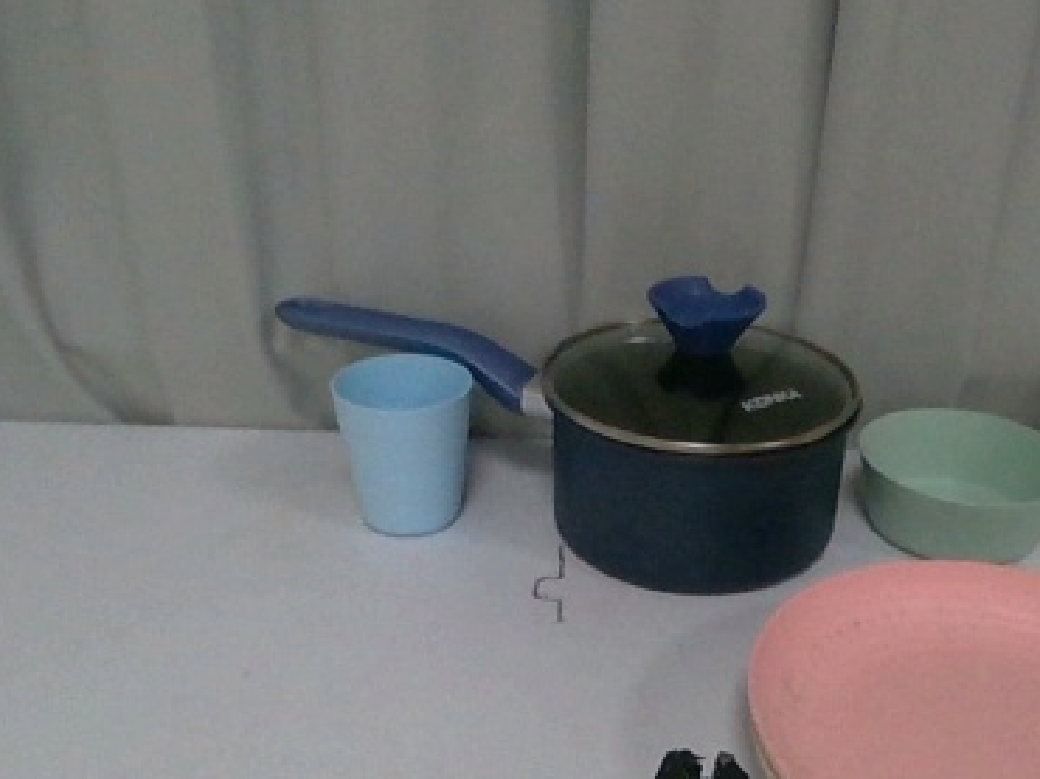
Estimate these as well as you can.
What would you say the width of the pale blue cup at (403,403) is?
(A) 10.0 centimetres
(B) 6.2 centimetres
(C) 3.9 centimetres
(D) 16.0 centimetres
(B)
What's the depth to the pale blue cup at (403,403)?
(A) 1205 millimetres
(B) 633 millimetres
(B)
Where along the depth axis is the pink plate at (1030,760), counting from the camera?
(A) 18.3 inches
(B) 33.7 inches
(A)
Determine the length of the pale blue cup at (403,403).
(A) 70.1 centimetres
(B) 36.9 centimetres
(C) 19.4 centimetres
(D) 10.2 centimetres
(D)
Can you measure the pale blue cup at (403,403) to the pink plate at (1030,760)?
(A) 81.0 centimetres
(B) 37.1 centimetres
(B)
